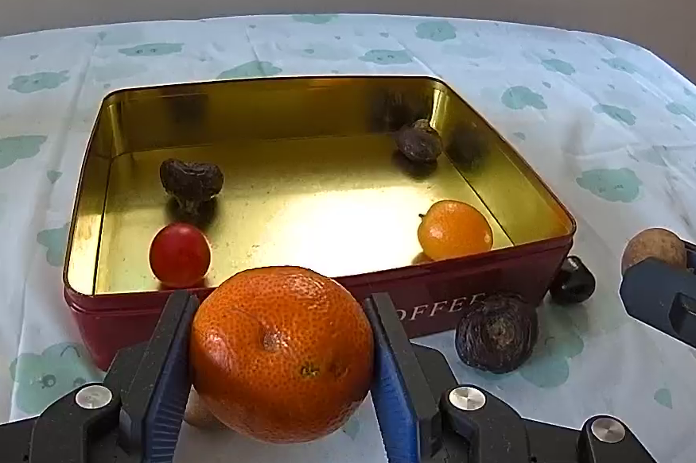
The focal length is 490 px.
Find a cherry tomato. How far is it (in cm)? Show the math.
Pixel: (180, 251)
Endpoints: (149, 255), (210, 255)
Size in pixels = 210 − 149 = 61 px
Real size ≈ 2.9 cm
Depth = focal length × real size / size in pixels = 490 × 2.9 / 61 = 23.3 cm
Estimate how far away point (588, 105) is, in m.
0.445
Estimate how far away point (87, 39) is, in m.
0.512
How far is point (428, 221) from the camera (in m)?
0.248
